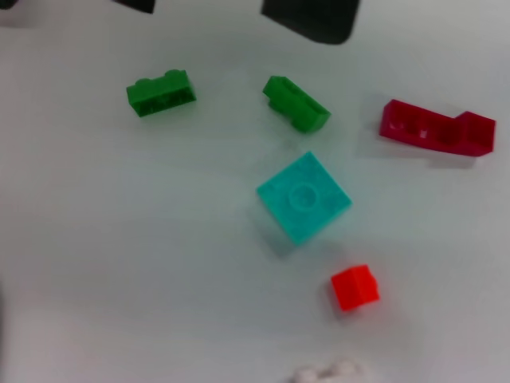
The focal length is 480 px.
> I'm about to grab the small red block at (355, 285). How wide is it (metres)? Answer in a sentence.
The small red block at (355, 285) is roughly 0.018m across.
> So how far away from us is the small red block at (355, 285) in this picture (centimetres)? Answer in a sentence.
The camera is separated from the small red block at (355, 285) by 20.5cm.
